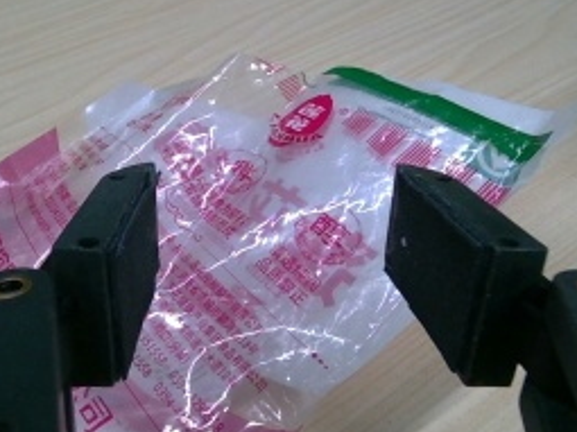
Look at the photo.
measured distance the point at (467, 14) to the bag at (272, 159)	20 centimeters
measured distance the point at (207, 387) to the point at (145, 66)	20 centimeters
measured distance the point at (336, 261) to the point at (514, 360)	7 centimeters
measured distance the point at (250, 46) to the point at (268, 424)	22 centimeters
camera-to-point at (336, 261) distance	15 centimeters
